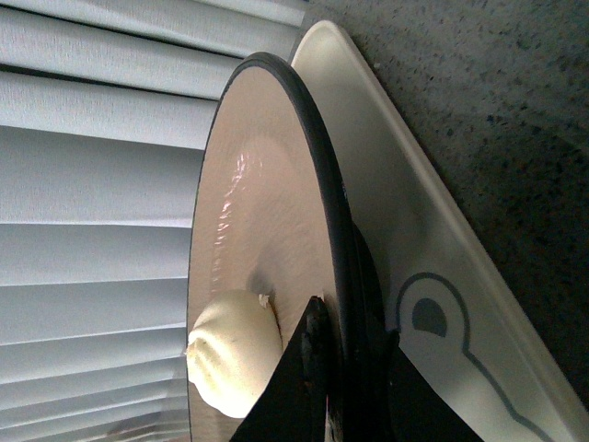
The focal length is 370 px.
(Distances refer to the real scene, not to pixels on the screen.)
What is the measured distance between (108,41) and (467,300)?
26.3 cm

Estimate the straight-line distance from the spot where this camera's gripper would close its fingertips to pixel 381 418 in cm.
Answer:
3.9

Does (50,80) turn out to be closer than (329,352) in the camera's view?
No

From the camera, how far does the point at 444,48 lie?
5.32 inches

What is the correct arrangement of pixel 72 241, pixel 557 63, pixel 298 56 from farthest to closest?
1. pixel 72 241
2. pixel 298 56
3. pixel 557 63

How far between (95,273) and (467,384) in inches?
16.92

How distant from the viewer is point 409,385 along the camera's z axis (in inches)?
2.64

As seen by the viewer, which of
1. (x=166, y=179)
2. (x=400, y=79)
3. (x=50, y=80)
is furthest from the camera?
(x=166, y=179)

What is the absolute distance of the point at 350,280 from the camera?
7.4 centimetres

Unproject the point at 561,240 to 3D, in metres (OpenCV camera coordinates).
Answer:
(0.069, 0.004, 0.094)

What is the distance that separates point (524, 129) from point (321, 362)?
8.9 cm

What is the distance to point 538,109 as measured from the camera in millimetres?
101

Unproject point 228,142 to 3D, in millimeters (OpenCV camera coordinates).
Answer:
(-37, -46, 204)

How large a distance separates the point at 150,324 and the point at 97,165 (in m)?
0.316

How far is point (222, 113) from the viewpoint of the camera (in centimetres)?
19.6

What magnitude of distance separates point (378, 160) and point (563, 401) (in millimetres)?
107

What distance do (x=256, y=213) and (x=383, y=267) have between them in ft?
0.248

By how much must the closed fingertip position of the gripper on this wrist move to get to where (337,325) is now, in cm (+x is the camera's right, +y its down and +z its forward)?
(0.1, -0.2, -2.4)

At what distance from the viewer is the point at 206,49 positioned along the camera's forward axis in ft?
0.851

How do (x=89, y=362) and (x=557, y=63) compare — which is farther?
(x=89, y=362)

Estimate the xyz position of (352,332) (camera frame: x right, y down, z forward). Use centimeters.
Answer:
(1.1, 2.1, 7.2)

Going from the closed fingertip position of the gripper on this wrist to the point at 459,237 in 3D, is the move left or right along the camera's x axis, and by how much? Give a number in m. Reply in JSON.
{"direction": "right", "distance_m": 0.044}

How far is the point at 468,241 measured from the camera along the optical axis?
11.2 cm

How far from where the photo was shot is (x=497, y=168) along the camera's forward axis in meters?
0.112

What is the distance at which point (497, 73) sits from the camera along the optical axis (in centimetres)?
11.4

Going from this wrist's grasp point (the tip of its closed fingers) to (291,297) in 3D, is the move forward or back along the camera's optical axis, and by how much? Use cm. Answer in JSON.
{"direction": "forward", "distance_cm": 5.5}
